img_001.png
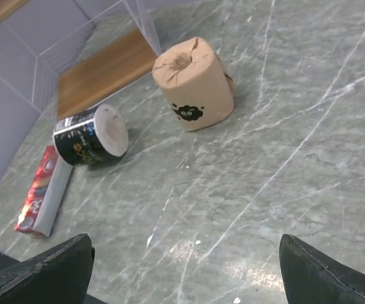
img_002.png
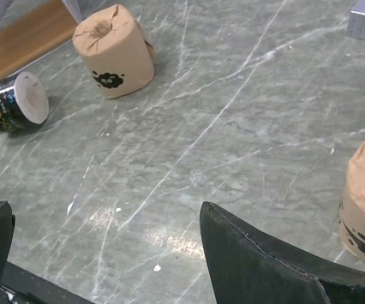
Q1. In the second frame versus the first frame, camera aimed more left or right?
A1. Right.

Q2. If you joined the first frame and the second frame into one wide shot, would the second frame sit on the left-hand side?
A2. No.

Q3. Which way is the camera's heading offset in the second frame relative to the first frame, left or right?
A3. Right.

